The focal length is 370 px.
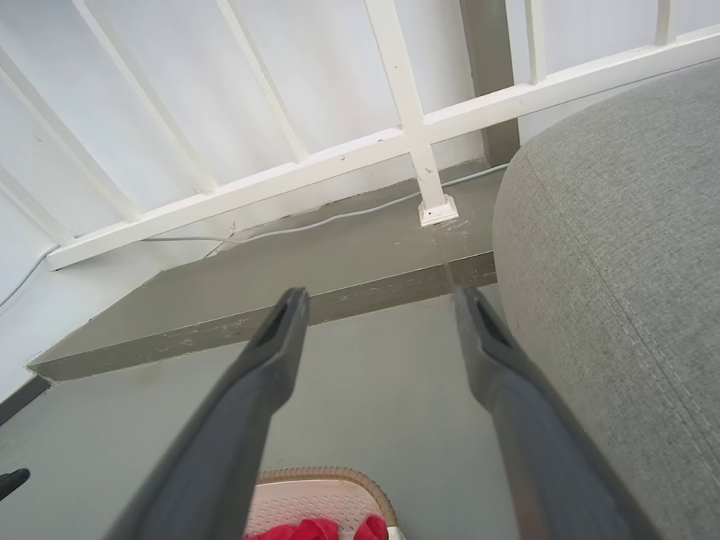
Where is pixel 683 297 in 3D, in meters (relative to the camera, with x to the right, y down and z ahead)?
(0.145, 0.012, 0.158)

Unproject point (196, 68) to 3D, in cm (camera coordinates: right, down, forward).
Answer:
(-34.7, -42.9, 77.9)

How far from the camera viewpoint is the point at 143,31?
2.415 ft

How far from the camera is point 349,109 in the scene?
2.695 ft

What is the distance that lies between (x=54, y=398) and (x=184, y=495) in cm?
109.2

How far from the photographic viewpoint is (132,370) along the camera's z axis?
820mm

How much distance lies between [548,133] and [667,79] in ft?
0.301

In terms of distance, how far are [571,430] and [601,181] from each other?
222 millimetres

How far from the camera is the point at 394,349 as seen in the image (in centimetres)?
60.2

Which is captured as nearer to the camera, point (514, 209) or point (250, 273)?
point (514, 209)

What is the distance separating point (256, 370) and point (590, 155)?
27.2cm

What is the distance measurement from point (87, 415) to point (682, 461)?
969 millimetres

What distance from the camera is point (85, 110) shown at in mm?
829

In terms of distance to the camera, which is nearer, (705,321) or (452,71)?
(705,321)

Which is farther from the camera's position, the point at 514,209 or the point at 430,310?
the point at 430,310

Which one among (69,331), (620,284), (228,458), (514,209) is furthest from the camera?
(69,331)

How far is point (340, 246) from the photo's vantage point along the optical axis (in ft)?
2.468

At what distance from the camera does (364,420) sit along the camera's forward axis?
1.742 feet

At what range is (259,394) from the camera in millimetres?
76

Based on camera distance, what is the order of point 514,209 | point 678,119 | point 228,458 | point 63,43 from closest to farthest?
point 228,458 → point 678,119 → point 514,209 → point 63,43

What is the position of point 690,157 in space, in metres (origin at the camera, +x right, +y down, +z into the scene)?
(0.189, -0.065, 0.200)

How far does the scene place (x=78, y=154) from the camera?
0.651 metres

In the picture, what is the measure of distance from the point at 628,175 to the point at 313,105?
28.74 inches
